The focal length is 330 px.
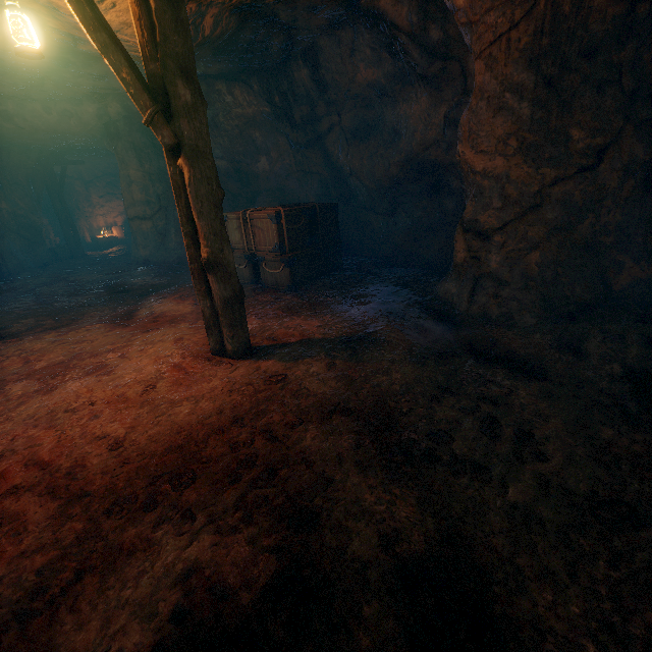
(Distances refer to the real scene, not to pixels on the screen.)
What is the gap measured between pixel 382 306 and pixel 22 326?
677cm

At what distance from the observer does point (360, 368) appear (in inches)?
154

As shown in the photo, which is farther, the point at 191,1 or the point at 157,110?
the point at 191,1

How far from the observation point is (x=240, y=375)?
3.98 m

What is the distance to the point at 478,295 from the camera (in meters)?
4.95

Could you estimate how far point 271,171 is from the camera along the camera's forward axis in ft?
37.4

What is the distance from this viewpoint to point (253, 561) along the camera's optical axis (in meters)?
1.89

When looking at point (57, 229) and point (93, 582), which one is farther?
point (57, 229)

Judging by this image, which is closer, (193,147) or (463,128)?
(193,147)

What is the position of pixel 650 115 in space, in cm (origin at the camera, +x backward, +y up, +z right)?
(-445, 287, 442)

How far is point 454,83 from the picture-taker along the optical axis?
19.9ft

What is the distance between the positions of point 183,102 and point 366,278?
5.09 metres

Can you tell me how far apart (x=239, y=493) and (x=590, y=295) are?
4.95m

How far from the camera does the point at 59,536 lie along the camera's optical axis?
221 centimetres

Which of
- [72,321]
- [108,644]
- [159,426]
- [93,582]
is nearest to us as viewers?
[108,644]

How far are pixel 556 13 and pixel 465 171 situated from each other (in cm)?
185

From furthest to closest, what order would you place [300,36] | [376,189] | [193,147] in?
[376,189] > [300,36] > [193,147]

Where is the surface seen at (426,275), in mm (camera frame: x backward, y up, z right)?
(-7336, 1135, 2258)

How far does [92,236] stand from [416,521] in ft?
81.3

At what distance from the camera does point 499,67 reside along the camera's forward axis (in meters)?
4.16

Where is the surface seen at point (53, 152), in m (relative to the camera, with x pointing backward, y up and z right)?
(-13.30, 7.08, -11.12)

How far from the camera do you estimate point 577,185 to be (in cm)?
445

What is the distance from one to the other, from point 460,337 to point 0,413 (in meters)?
5.61
